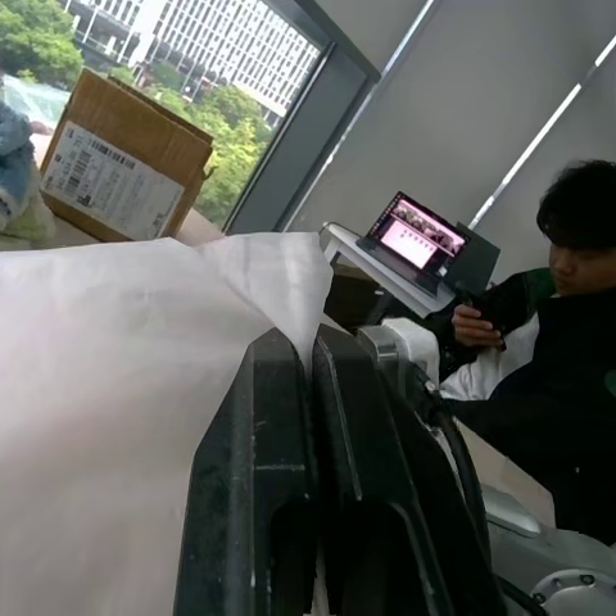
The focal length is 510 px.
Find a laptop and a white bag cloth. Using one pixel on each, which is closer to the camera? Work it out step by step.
Laptop: pixel (411, 240), depth ≈ 110.2 cm
White bag cloth: pixel (32, 394), depth ≈ 9.3 cm
Compare the depths: 9.3 < 110.2
Answer: white bag cloth
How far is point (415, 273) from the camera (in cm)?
108.0
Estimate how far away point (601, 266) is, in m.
0.873
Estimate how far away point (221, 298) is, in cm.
10.9
